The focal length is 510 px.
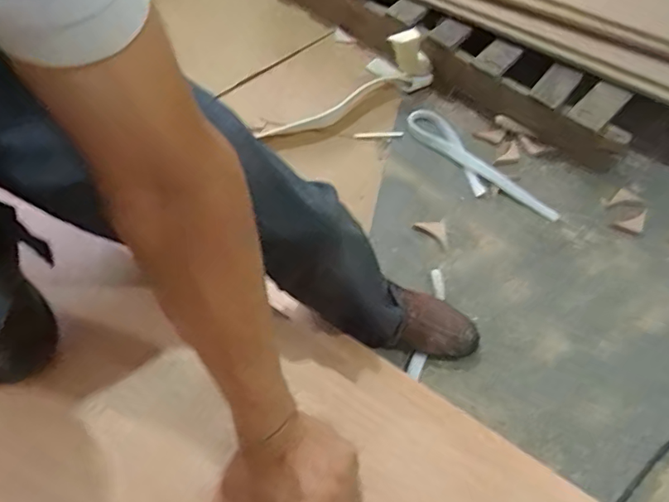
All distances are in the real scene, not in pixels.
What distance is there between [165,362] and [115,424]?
6.7 centimetres

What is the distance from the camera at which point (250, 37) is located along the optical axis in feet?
5.245

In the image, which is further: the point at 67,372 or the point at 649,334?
the point at 649,334

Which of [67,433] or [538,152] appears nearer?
[67,433]

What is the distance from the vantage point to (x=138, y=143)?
0.257 meters

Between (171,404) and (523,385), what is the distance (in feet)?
2.059

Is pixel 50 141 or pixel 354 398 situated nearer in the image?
pixel 50 141

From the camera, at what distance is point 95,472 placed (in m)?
0.462

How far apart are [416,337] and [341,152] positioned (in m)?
0.469

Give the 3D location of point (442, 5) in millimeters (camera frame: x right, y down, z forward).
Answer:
(261, -590, 1205)

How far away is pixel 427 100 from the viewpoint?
1.244 m

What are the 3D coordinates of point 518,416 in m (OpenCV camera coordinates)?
(0.317, 0.284, 0.852)

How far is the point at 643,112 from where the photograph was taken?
1.084m

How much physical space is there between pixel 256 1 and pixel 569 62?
3.057ft

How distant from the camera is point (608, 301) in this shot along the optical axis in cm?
94.2

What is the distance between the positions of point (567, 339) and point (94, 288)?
0.773 m

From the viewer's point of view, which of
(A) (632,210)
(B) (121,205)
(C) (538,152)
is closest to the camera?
(B) (121,205)

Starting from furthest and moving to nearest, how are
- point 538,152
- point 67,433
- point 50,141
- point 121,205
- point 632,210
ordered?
1. point 538,152
2. point 632,210
3. point 67,433
4. point 50,141
5. point 121,205

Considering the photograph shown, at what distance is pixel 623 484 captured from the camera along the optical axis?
793 millimetres

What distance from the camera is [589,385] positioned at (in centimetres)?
86.2

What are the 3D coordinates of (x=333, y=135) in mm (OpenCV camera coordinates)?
(-1, -269, 1187)

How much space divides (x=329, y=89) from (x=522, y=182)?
60.4cm

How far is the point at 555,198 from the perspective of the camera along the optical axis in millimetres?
1095
